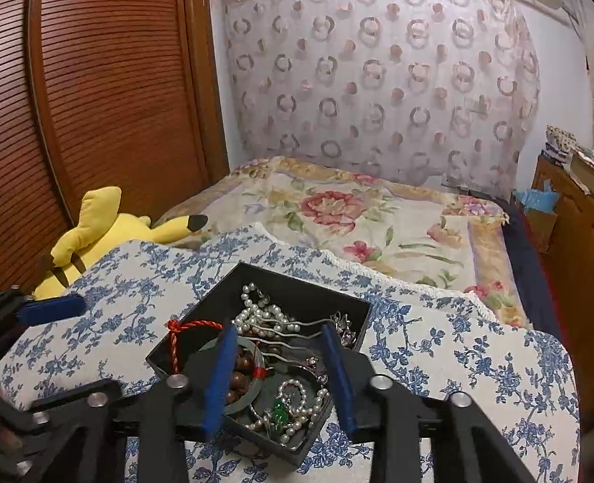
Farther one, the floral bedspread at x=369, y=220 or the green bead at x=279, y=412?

The floral bedspread

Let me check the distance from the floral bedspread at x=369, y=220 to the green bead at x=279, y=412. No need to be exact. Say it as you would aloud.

Thirty-four inches

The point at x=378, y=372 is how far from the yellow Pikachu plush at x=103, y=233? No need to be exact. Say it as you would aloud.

Twenty-six inches

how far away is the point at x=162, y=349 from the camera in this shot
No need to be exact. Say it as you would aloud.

Seven inches

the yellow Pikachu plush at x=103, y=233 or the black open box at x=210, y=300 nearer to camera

The black open box

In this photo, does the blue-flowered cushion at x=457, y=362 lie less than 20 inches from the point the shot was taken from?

Yes

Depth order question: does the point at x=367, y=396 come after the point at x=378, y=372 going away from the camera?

No

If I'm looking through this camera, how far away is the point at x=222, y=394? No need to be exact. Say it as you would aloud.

Three inches

